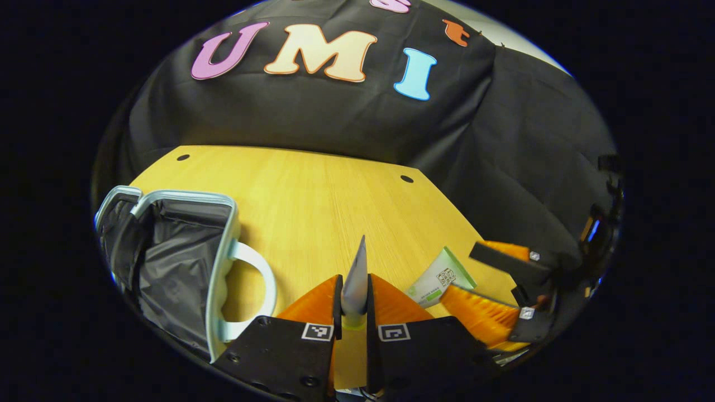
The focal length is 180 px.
Q: Length of the straight line joining pixel (351, 119) and pixel (357, 144)? Use millimetres. Roughly is fine.
A: 117
Q: Length of the straight line joining pixel (477, 106) and pixel (397, 158)? Use millimetres. Roughly is fine.
A: 560
Q: Length of the straight line joining pixel (458, 211) and pixel (298, 151)? Use millimetres. Roughly is fine.
A: 616
Q: What depth does the camera see pixel (339, 270) at? Use millimetres. Roughly is fine.
A: 261
Q: What distance is pixel (397, 158) from the camera at? Use millimetres. Roughly is fine.
A: 739
